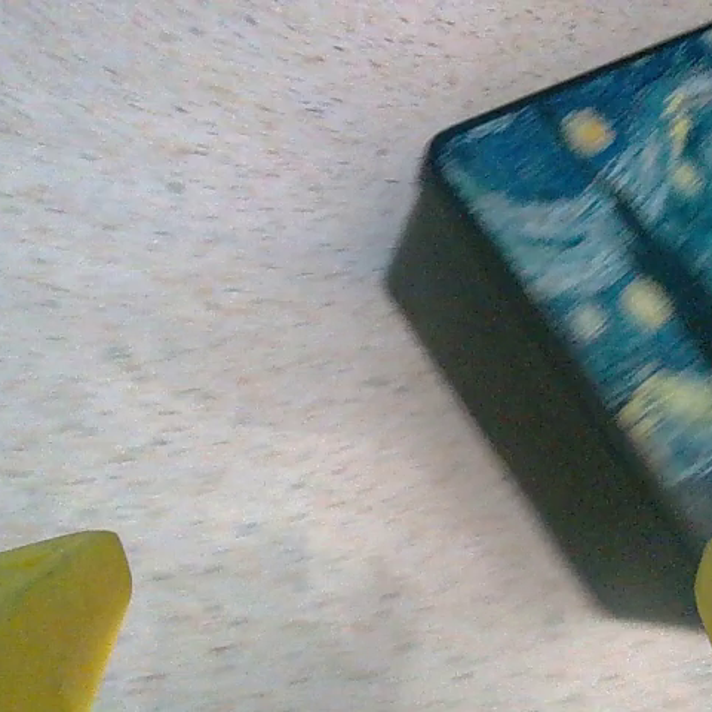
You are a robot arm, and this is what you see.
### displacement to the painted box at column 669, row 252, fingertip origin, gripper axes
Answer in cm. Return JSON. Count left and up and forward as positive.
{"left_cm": -8.1, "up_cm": 1.9, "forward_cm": 11.0}

